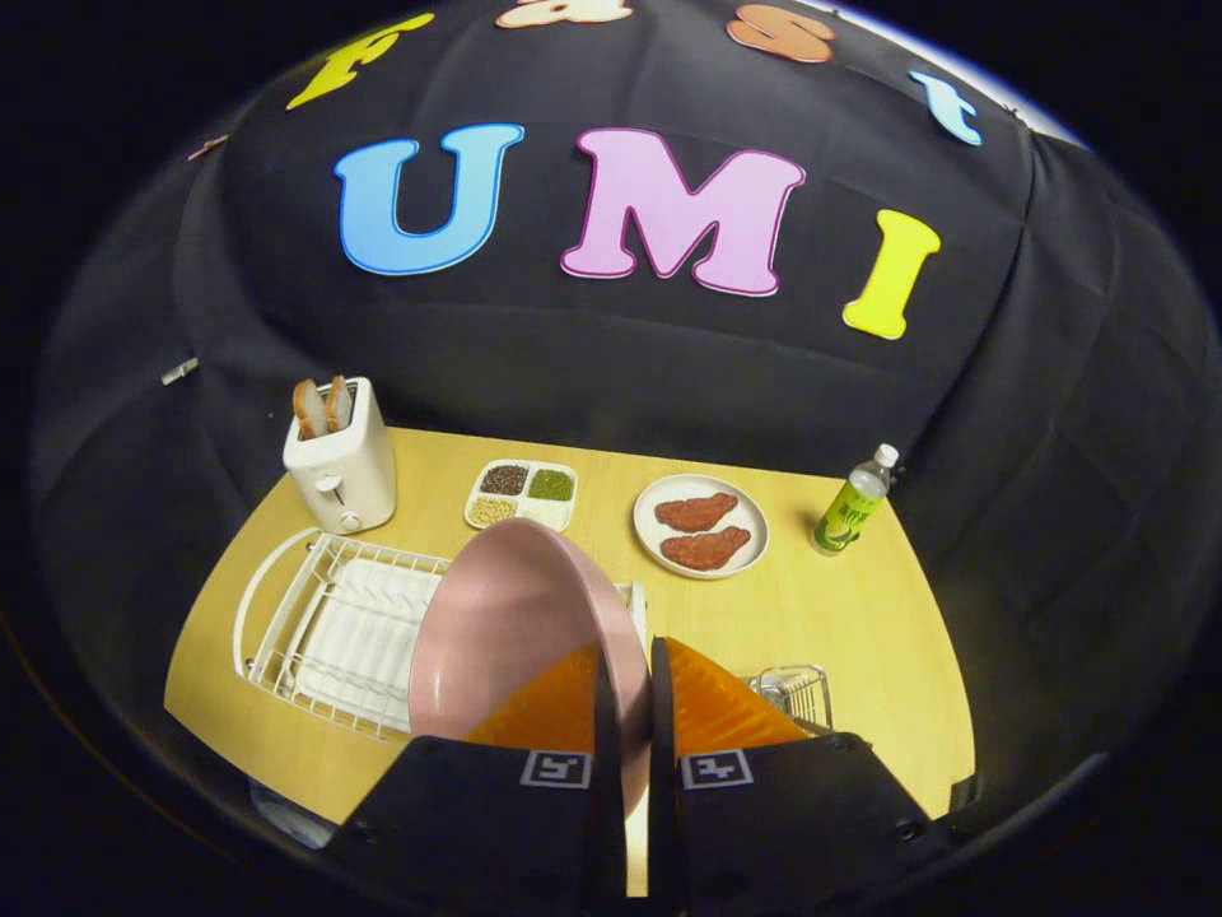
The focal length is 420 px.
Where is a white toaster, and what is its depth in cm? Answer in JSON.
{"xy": [340, 462], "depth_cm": 40.8}
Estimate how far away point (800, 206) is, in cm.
49.4
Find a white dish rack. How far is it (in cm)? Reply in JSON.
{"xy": [329, 664], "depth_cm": 31.7}
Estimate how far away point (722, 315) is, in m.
0.64
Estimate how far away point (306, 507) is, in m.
0.49
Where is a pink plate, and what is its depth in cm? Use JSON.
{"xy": [526, 600], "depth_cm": 20.7}
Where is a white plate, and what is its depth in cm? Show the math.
Pixel: (685, 485)
Endpoints: (634, 526), (766, 526)
Apparent span = 766 - 634 = 132 px
True span ≈ 19.6 cm
Distance = focal length * true span / apparent span = 420 * 19.6 / 132 = 62.4 cm
